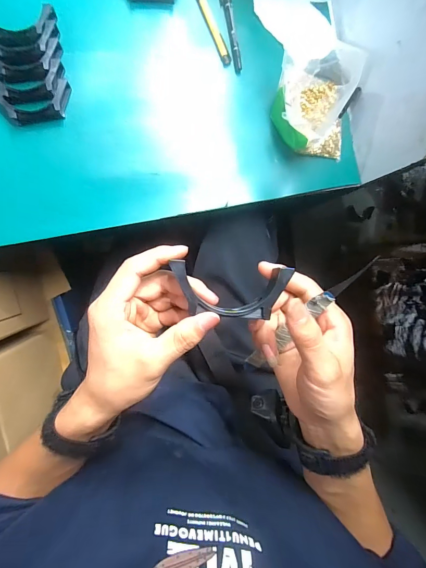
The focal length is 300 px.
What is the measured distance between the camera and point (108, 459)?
0.332 m

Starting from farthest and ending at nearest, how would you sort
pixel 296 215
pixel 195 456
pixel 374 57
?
pixel 296 215
pixel 374 57
pixel 195 456

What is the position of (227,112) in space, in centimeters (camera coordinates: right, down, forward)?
(2.1, -25.0, 42.4)

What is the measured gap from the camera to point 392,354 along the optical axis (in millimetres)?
1065

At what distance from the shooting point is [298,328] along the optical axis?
0.698 ft

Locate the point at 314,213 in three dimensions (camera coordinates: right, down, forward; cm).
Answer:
(32.4, -22.8, 95.6)

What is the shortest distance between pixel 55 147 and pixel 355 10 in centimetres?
44.8

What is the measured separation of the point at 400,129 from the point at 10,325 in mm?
662

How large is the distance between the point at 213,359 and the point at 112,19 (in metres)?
0.503

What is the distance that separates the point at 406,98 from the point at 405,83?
17 millimetres

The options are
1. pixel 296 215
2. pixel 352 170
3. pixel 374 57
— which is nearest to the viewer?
pixel 374 57

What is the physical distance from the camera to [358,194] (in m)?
0.992

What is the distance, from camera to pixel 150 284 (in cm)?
24.1

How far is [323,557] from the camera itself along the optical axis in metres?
0.261

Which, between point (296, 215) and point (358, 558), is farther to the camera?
point (296, 215)

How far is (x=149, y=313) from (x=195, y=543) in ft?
0.606

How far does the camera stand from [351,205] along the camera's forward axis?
100.3cm

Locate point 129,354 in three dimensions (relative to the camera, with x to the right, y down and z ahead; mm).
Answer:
(-60, 50, 217)

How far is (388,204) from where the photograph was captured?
3.323ft

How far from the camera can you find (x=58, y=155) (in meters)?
0.392

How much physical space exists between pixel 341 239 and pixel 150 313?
3.047 feet

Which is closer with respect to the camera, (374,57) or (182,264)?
(182,264)

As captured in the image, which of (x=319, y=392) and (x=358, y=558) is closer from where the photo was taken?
(x=319, y=392)
